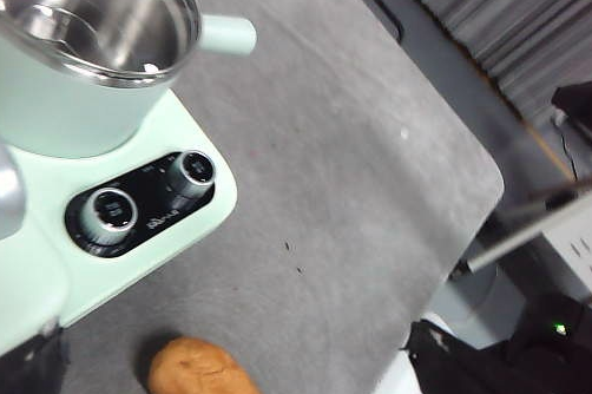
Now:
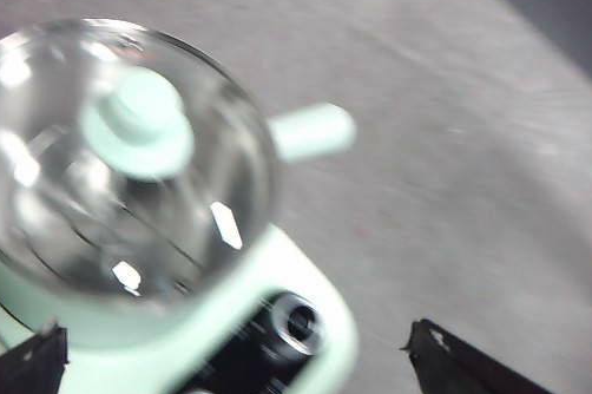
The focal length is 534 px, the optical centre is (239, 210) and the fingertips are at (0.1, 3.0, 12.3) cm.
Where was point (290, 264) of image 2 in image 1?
[194, 137]
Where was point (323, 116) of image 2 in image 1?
[235, 24]
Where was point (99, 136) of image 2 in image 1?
out of view
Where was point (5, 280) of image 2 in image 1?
out of view
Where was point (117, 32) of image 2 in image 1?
out of view
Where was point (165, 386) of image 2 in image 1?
[80, 188]
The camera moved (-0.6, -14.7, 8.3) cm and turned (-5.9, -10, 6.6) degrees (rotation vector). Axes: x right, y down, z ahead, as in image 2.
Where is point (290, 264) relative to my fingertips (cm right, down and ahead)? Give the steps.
Same point in image 1: (194, 137)
Lens distortion: small
Corrected for the turn = (194, 137) rotated by (5.9, 10, -6.6) degrees = (276, 80)
Disparity in y = 80 - 264 = -184 px
Pixels from centre = 80 - 210 = -130 px
Depth = (focal length * move down - pixels from centre * move ahead) / disparity = (534 * (-14.7) - (-130) * 8.3) / (-184) = (-7849.8 - (-1079)) / (-184) = -6770.8 / (-184) = 36.8 cm
Right of the camera = (x - centre x) * depth / focal length = (290 - 239) * 36.8 / 534 = 3.5 cm
Down from the camera = (y - centre y) * depth / focal length = (264 - 210) * 36.8 / 534 = 3.7 cm
From the fingertips = (right, down, depth) - fingertips = (3.5, 3.7, 36.8) - (0.1, 3.0, 12.3) = (3.4, 0.7, 24.5) cm
Between the fingers? no
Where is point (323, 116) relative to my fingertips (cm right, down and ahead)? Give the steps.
Same point in image 1: (235, 24)
Lens distortion: small
Corrected for the turn = (235, 24) rotated by (5.9, 10, -6.6) degrees = (305, -46)
Disparity in y = -46 - 116 = -162 px
Pixels from centre = -46 - 210 = -256 px
Depth = (focal length * move down - pixels from centre * move ahead) / disparity = (534 * (-14.7) - (-256) * 8.3) / (-162) = (-7849.8 - (-2124.8)) / (-162) = -5725 / (-162) = 35.3 cm
Right of the camera = (x - centre x) * depth / focal length = (323 - 239) * 35.3 / 534 = 5.6 cm
Down from the camera = (y - centre y) * depth / focal length = (116 - 210) * 35.3 / 534 = -6.2 cm
From the fingertips = (right, down, depth) - fingertips = (5.6, -6.2, 35.3) - (0.1, 3.0, 12.3) = (5.5, -9.2, 23.0) cm
Between the fingers? no
